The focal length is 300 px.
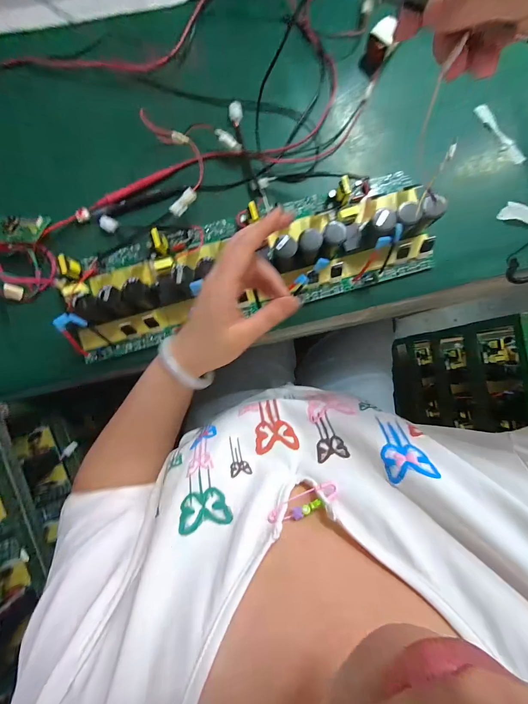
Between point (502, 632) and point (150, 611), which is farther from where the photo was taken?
point (150, 611)

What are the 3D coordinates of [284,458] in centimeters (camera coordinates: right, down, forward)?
(1.8, 9.6, 26.9)

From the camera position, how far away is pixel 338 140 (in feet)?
1.34

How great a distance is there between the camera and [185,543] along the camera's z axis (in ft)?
0.69

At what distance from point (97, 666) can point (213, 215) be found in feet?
1.45

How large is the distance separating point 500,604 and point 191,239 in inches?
17.27

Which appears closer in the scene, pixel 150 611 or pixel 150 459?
pixel 150 611

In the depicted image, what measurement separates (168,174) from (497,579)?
0.52 m

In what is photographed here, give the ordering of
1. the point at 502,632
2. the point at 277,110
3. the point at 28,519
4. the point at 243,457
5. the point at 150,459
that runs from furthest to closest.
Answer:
the point at 277,110 → the point at 28,519 → the point at 150,459 → the point at 243,457 → the point at 502,632

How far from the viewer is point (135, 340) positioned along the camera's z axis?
1.317 ft

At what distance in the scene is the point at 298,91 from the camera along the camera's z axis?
408 mm

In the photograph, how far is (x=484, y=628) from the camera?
0.516ft

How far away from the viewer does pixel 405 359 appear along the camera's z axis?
3.092ft

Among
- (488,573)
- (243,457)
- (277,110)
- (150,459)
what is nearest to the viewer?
(488,573)

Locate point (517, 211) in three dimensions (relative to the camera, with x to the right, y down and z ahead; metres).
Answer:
(0.336, -0.186, 0.395)

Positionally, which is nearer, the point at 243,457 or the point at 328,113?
the point at 243,457

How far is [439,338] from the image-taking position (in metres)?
0.79

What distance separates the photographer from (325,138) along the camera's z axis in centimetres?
40.8

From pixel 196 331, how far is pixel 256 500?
0.483ft

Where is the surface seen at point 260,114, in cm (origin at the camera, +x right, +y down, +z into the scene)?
(-0.5, -32.5, 40.8)

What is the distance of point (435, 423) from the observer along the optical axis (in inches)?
33.38

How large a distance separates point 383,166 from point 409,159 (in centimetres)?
3.4

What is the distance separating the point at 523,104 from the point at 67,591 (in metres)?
0.71
